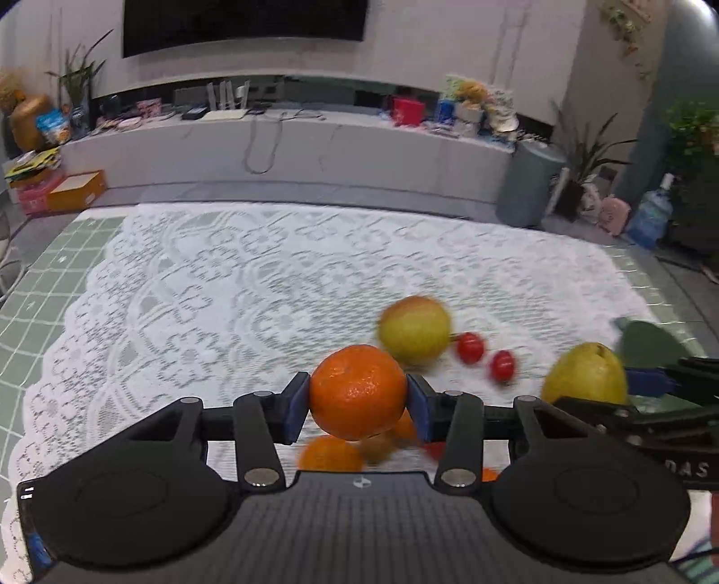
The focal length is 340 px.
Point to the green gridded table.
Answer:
[54,279]

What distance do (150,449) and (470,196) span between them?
1.769m

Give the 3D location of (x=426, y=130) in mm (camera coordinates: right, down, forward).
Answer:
(308, -807, 1433)

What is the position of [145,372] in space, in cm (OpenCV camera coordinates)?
(-19.9, 6.7, 25.9)

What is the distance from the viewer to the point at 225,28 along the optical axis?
1.062 m

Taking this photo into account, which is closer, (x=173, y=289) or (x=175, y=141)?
(x=173, y=289)

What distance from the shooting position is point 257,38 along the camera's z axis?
1186 millimetres

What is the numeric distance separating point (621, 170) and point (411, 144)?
169.1cm

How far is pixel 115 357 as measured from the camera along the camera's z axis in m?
0.261

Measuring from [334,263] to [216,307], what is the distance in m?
0.152

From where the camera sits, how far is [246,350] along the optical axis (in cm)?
29.8

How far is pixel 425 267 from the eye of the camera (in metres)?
0.430

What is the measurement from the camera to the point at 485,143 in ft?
4.790

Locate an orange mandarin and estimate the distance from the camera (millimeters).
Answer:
[358,392], 131 millimeters

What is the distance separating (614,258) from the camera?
56.2cm

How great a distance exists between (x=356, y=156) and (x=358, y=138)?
0.292 ft

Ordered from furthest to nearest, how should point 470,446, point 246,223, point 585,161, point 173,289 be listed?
point 585,161
point 246,223
point 173,289
point 470,446

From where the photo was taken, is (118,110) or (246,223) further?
(118,110)

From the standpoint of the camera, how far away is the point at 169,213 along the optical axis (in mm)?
457
